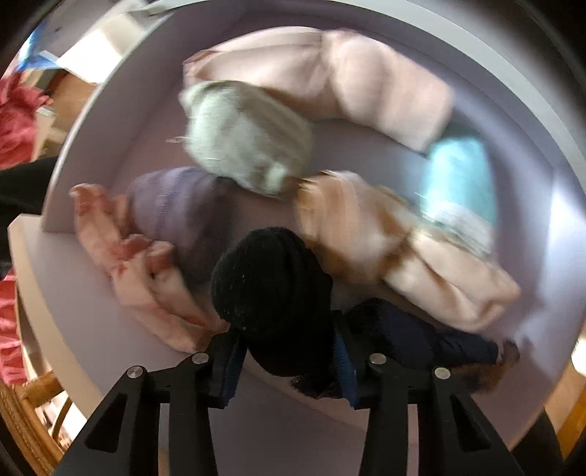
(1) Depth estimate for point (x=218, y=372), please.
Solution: Looks like 67 millimetres.
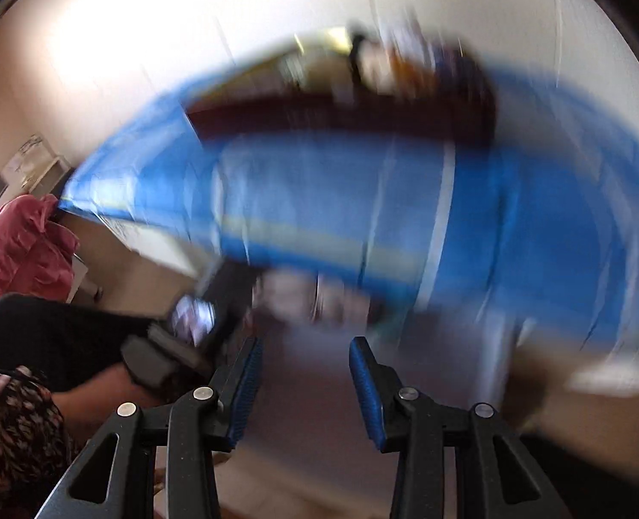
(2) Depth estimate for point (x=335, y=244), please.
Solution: Looks like 181 millimetres.
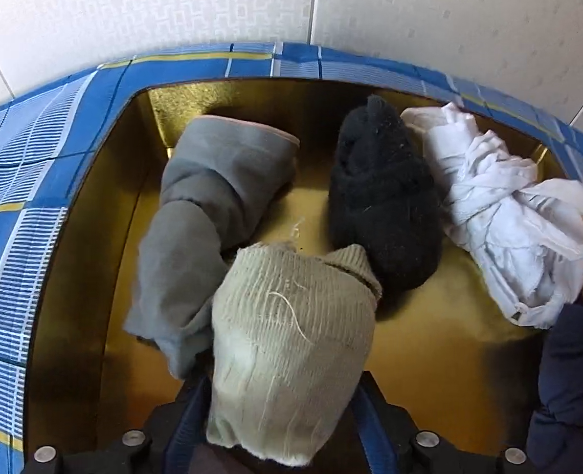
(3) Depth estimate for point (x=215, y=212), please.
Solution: Looks like 138 millimetres.
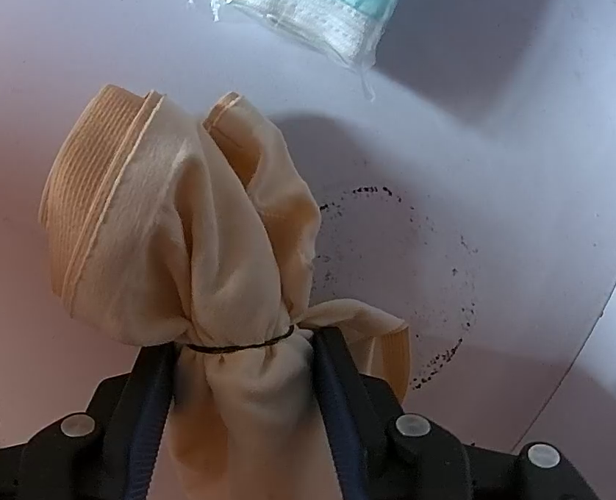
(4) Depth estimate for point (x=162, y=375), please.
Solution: Looks like 90 millimetres.
